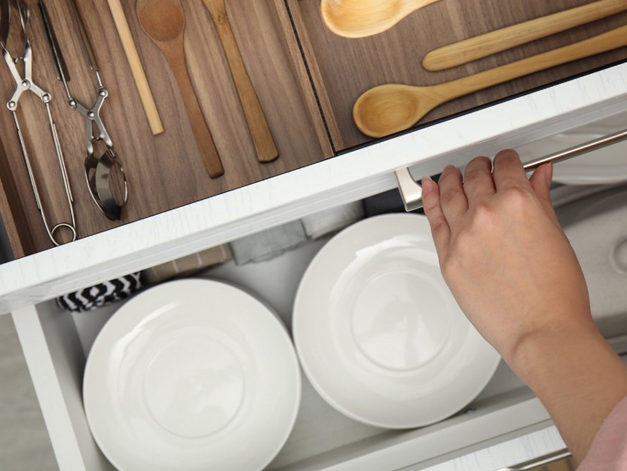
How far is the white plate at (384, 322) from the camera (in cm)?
79.8
